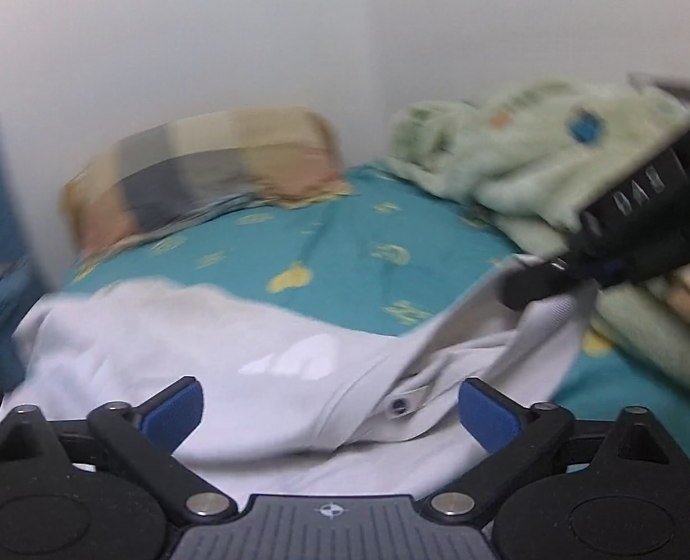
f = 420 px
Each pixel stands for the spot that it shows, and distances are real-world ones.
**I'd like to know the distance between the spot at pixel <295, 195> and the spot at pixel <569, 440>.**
approx 96.6 cm

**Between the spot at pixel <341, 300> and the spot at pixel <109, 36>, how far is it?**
111.0 cm or so.

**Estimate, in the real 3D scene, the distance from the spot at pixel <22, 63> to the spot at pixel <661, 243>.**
My estimate is 145.4 cm.

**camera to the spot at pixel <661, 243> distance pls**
Its depth is about 10.7 cm.

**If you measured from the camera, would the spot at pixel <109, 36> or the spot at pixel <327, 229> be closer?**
The spot at pixel <327, 229> is nearer the lens.

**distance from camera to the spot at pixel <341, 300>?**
53.5 cm from the camera.

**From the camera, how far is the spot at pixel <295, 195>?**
It's 100.3 cm away.

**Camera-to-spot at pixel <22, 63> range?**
Roughly 85.5 cm from the viewpoint.

